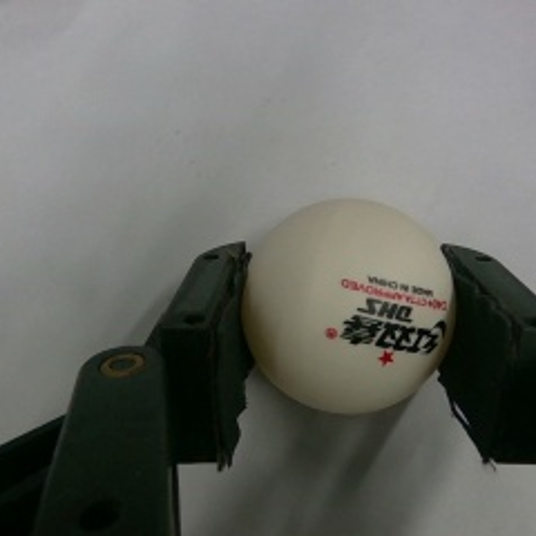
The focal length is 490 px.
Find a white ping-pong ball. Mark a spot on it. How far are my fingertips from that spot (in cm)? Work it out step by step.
Where the fingertips would meet: pixel (338, 300), depth ≈ 11.4 cm
White ping-pong ball: pixel (349, 307), depth ≈ 6.6 cm
Forward = object depth − fingertip depth = 6.6 − 11.4 = -4.8 cm
Right of the fingertips ≈ -0.2 cm
Down from the fingertips ≈ -0.2 cm
Distance = √(forward² + right² + down²) = √((-4.8)² + (-0.2)² + (-0.2)²) = 4.8 cm
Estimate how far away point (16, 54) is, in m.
0.123
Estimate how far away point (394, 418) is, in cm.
11.0
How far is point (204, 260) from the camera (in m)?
0.094
